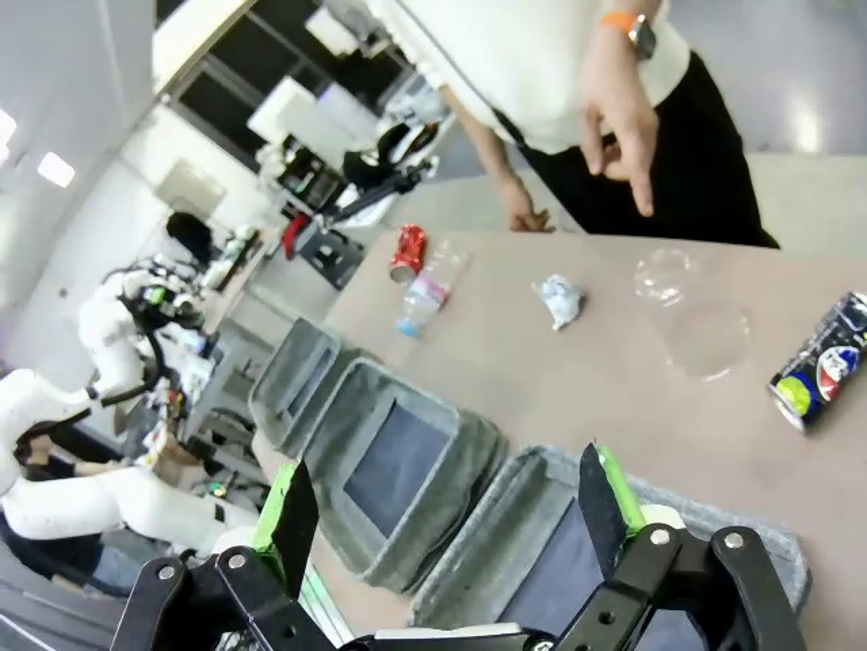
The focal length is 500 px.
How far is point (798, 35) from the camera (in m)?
1.293
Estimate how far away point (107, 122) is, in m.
3.184
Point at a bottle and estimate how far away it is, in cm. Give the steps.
Pixel: (426, 297)
Edge pixels: (405, 332), (456, 244)
Size in pixels = √((456 − 405)² + (332 − 244)²) = 102 px
True size ≈ 19.1 cm
Distance = focal length × true size / size in pixels = 500 × 19.1 / 102 = 93.6 cm
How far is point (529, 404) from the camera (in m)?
0.581
